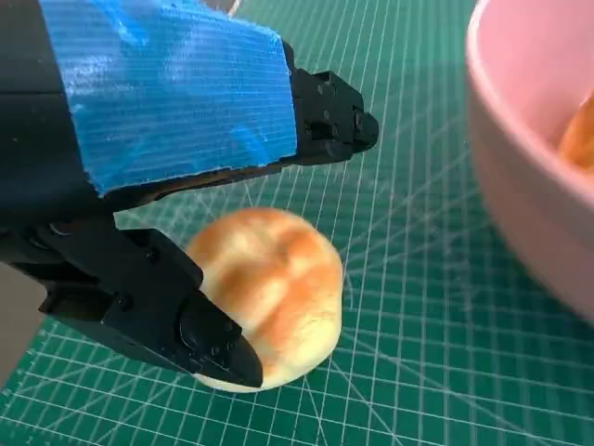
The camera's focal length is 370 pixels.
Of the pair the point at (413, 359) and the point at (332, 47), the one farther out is the point at (332, 47).
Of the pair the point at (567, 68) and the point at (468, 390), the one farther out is the point at (567, 68).
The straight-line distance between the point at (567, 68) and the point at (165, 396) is 23 cm.
